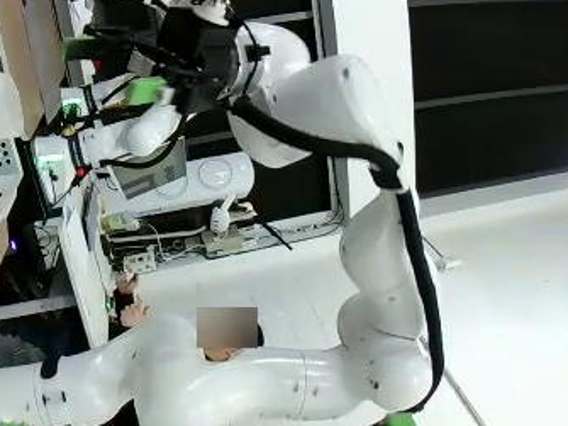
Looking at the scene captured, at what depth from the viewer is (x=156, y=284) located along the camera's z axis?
483.0cm

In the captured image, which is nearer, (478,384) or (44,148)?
(44,148)

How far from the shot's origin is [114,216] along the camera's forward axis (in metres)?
2.91

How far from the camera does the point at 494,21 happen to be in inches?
193.16

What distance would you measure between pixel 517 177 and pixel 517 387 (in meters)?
2.78

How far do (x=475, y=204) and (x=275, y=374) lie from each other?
5.06 metres

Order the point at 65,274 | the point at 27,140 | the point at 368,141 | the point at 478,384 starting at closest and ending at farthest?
the point at 368,141, the point at 27,140, the point at 65,274, the point at 478,384

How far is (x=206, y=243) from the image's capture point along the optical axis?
5.00 m

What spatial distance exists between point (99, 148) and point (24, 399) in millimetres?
1169

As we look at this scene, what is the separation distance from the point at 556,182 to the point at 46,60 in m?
5.01

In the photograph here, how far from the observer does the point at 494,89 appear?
519.0cm

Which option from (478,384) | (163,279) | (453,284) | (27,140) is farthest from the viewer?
(163,279)

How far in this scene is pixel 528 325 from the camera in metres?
3.90

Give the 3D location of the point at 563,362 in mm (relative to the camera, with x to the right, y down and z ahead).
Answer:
(1781, 893, 3519)

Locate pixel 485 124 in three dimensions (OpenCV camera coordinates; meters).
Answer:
(1.830, -0.808, 5.333)

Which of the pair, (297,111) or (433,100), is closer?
(297,111)

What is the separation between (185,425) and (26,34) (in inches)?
62.04

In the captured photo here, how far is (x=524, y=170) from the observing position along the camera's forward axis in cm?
564.6

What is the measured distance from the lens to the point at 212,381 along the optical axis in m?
0.78

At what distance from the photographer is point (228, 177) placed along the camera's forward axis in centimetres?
418.5

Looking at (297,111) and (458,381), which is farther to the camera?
(458,381)

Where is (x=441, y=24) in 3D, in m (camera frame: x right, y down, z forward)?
(1.319, -1.551, 4.816)

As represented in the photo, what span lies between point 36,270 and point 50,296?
35.0 cm
